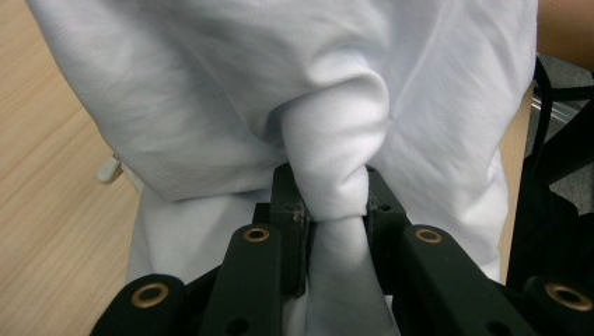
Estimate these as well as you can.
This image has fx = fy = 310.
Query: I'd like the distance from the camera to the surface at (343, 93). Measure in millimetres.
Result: 79 mm
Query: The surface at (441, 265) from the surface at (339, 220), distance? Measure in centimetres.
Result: 2.7 cm
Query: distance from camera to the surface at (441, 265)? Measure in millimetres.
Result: 60 mm
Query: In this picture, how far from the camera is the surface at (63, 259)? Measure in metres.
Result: 0.197 m
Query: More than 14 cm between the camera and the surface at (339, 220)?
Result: No
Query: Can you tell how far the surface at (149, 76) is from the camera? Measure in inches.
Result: 3.5 in
